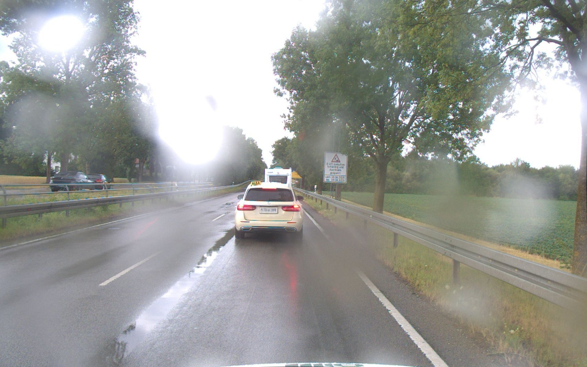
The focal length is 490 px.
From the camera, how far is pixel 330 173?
42.4 metres

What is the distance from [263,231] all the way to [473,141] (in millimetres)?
21209

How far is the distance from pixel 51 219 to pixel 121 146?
6227 cm

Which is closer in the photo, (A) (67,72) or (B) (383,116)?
(B) (383,116)

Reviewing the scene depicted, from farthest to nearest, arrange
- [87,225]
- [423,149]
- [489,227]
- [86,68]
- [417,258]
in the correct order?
[86,68], [489,227], [423,149], [87,225], [417,258]

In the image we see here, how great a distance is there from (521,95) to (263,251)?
879 cm

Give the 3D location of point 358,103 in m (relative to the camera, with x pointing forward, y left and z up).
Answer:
(23.80, -2.90, 3.54)

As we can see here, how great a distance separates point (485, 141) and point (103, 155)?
58.3m

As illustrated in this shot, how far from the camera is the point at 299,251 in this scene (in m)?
12.3

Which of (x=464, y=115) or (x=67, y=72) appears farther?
(x=67, y=72)

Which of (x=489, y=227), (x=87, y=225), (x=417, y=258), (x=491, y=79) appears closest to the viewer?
(x=417, y=258)

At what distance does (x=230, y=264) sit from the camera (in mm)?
9193

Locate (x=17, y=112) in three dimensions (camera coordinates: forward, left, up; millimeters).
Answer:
(46931, 26723, 6148)

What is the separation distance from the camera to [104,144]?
66.4 meters

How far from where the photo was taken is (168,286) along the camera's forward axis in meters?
7.27

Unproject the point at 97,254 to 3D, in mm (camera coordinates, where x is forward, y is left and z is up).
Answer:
(10333, 4197, -1472)

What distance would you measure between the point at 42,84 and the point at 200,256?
46.4 metres

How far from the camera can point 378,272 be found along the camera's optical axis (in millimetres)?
8731

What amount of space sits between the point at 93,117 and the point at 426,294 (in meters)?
52.9

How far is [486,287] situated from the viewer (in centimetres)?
747

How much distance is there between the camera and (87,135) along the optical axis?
5608 centimetres

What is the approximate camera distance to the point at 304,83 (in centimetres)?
2693
